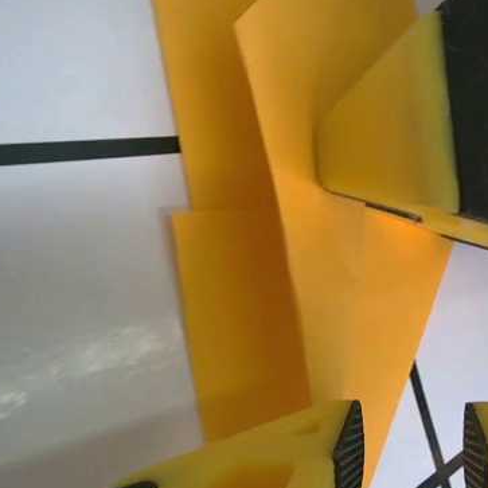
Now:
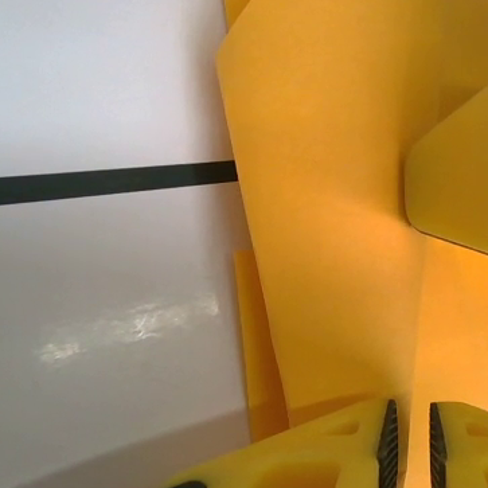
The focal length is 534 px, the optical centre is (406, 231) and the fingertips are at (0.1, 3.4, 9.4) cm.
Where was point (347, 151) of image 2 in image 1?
[273, 128]
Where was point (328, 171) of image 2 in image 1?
[257, 144]
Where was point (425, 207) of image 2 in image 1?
[333, 171]
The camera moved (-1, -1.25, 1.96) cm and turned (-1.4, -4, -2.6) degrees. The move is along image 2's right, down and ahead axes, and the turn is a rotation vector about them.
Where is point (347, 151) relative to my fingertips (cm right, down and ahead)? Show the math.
Same point in image 1: (273, 128)
Lens distortion: small
Without the rotation = (273, 128) rotated by (1.4, 4, 2.6) degrees = (316, 111)
Shift in y = 111 − 151 = -40 px
Pixels from centre = 111 − 231 = -120 px
Depth = (focal length × move down − pixels from centre × move ahead) / shift = (534 × (-1.25) − (-120) × 1.96) / (-40) = (-667.5 − (-235.2)) / (-40) = -432.3 / (-40) = 10.8 cm
Right of the camera = (x − centre x) × depth / focal length = (347 − 406) × 10.8 / 534 = -1.2 cm
Down from the camera = (y − centre y) × depth / focal length = (151 − 231) × 10.8 / 534 = -1.6 cm
From the fingertips = (right, down, depth) − fingertips = (-1.2, -1.6, 10.8) − (0.1, 3.4, 9.4) = (-1.3, -5.0, 1.4) cm
If I closed now, would that point be between the fingertips? no
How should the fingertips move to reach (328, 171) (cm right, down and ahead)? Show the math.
Same point in image 1: (257, 144)
Lens distortion: small
Without the rotation = (257, 144) rotated by (1.4, 4, 2.6) degrees = (300, 126)
Shift in y = 126 − 171 = -45 px
Pixels from centre = 126 − 231 = -105 px
Depth = (focal length × move down − pixels from centre × move ahead) / shift = (534 × (-1.25) − (-105) × 1.96) / (-45) = (-667.5 − (-205.8)) / (-45) = -461.7 / (-45) = 10.3 cm
Right of the camera = (x − centre x) × depth / focal length = (328 − 406) × 10.3 / 534 = -1.5 cm
Down from the camera = (y − centre y) × depth / focal length = (171 − 231) × 10.3 / 534 = -1.2 cm
From the fingertips = (right, down, depth) − fingertips = (-1.5, -1.2, 10.3) − (0.1, 3.4, 9.4) = (-1.6, -4.6, 0.9) cm
If I closed now, would that point be between the fingertips? no
